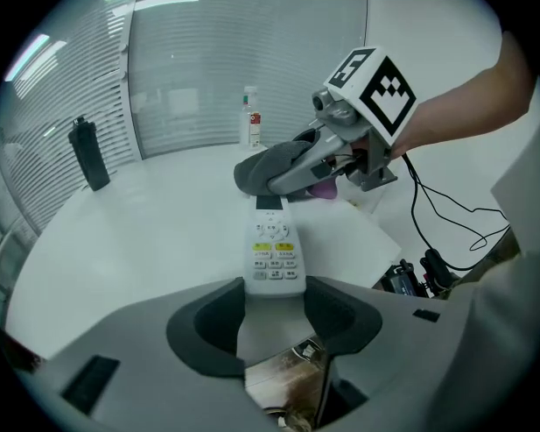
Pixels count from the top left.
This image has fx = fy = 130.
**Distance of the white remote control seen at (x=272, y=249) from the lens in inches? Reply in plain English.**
Maybe 4.3 inches.

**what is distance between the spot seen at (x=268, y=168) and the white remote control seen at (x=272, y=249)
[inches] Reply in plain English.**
Close to 3.8 inches.

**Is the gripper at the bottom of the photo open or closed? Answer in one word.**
Open

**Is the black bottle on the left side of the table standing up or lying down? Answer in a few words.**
Standing up

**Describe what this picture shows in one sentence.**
A gripper in the foreground faces a white remote control over a white table, while a person's arm holds a second gripper with black-and-white markers at the remote's far end, and bottles stand near window blinds behind.

